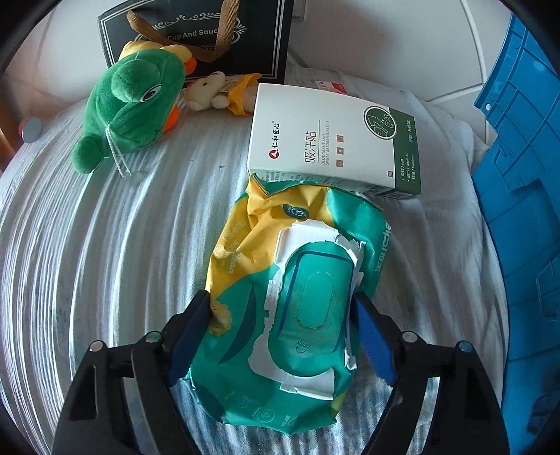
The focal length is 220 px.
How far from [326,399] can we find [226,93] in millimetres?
272

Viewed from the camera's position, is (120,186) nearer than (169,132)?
Yes

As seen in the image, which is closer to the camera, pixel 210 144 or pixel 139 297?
pixel 139 297

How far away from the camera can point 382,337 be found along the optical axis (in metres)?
0.071

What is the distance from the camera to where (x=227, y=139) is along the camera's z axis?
0.182 meters

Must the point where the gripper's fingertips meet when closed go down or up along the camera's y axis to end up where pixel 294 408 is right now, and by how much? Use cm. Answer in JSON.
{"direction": "down", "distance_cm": 4.3}

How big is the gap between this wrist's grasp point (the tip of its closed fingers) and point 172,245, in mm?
80

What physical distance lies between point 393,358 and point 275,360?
0.175 feet

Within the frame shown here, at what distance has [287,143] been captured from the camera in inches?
5.50

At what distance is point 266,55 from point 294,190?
24.9 cm

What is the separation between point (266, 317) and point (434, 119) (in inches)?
16.27

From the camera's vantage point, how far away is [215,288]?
0.101 meters

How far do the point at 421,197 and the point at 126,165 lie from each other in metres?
0.282

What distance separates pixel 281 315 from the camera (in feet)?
0.315

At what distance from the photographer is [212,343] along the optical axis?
0.301 feet

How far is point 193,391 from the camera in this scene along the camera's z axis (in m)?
0.080

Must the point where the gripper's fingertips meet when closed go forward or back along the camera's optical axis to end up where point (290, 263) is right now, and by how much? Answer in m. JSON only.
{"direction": "back", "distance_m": 0.027}

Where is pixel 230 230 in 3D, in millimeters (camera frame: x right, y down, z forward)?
(-26, -4, 113)

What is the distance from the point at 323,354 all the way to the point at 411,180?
139mm

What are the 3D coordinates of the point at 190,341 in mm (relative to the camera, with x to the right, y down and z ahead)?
(-37, 43, 77)

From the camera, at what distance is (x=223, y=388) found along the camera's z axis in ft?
0.265

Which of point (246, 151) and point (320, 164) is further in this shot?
point (246, 151)

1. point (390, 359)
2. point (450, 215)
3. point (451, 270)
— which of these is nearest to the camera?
point (390, 359)

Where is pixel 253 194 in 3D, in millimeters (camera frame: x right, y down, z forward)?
(-14, -23, 115)

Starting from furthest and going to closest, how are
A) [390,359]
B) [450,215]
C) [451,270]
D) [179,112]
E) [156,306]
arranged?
[179,112], [450,215], [451,270], [156,306], [390,359]

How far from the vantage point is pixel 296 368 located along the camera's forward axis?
8.7 centimetres

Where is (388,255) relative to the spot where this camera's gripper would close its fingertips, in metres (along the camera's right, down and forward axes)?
(0.079, -0.023, 0.015)
